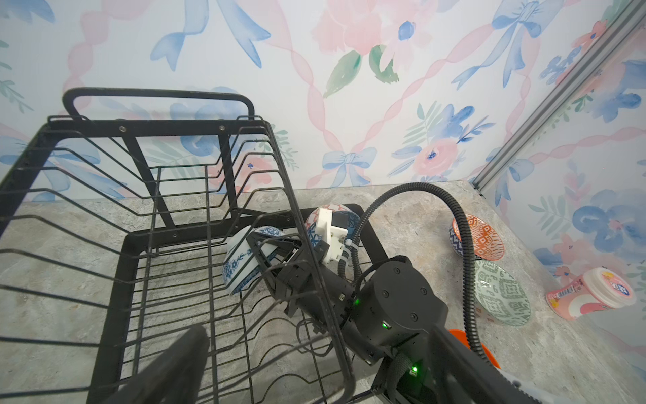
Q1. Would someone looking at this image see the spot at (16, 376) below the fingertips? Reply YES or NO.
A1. YES

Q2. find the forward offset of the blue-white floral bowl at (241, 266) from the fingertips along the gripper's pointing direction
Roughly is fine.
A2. 18 cm

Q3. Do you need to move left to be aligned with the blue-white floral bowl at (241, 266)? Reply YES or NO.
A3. YES

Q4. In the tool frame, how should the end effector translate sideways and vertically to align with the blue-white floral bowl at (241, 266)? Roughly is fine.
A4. 10 cm to the left, 12 cm down

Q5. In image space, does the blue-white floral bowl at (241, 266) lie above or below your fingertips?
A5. above

